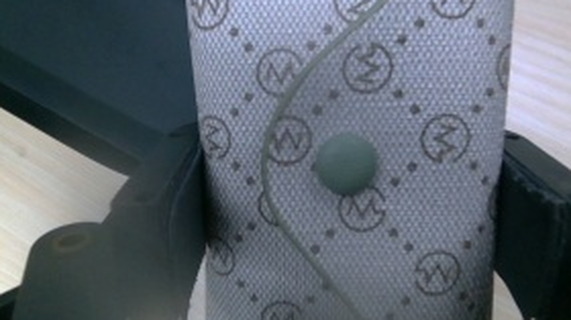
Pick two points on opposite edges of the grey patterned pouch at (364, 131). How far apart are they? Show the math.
Physical size ~ 5.4 cm
Edge pixels: (200, 131), (502, 131)
Size in the image = 502 - 200 = 302 px
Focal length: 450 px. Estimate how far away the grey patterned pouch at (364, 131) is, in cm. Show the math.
Depth = focal length * physical size / size in the image = 450 * 5.4 / 302 = 8.0 cm
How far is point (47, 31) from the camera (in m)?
0.236
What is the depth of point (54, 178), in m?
0.236
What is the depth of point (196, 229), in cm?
8.3
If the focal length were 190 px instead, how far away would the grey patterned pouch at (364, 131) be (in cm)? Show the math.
Depth = focal length * physical size / size in the image = 190 * 5.4 / 302 = 3.4 cm
